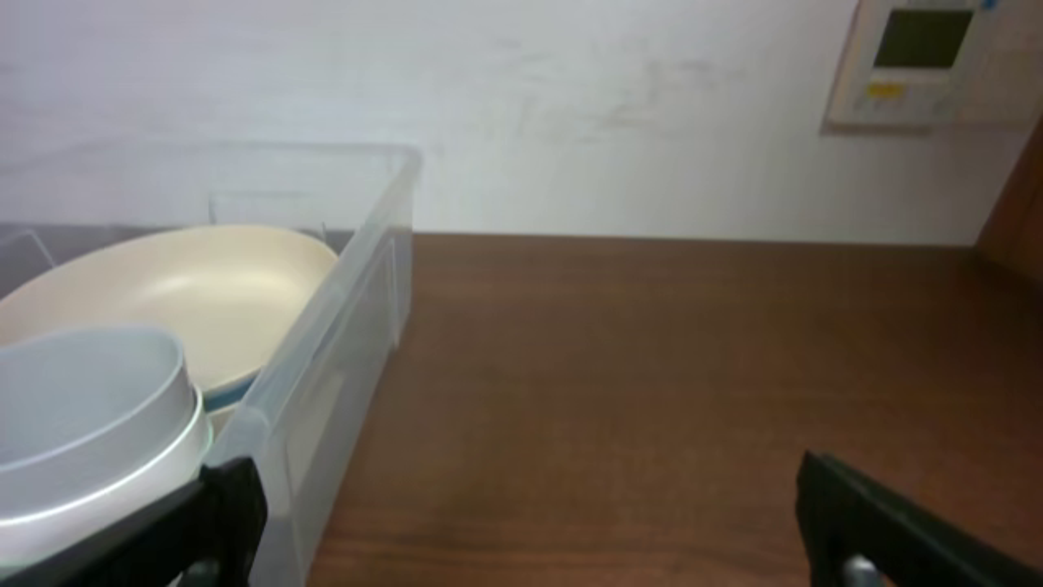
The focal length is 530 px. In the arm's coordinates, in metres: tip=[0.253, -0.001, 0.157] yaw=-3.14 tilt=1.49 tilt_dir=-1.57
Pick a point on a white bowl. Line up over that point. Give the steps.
White bowl: pixel (41, 532)
Spot straight below the gripper: below the image
Offset right in the image: about -0.143 m
Offset up in the image: about 0.036 m
Image right, in the arm's axes = (cos(yaw), sin(yaw)) = (cos(-3.14), sin(-3.14)) = (-1.000, -0.002)
Image up, in the arm's axes = (-sin(yaw), cos(yaw)) = (0.002, -1.000)
Move = offset right * image right + offset up * image up = -0.143 * (-1.000, -0.002) + 0.036 * (0.002, -1.000) = (0.143, -0.036) m
New position = tip + move = (0.253, -0.001) + (0.143, -0.036) = (0.396, -0.037) m
Distance to move = sqrt(0.143^2 + (-0.036)^2) = 0.147 m
Lined up before the move (within 0.02 m)? 0.147 >= 0.02, so no
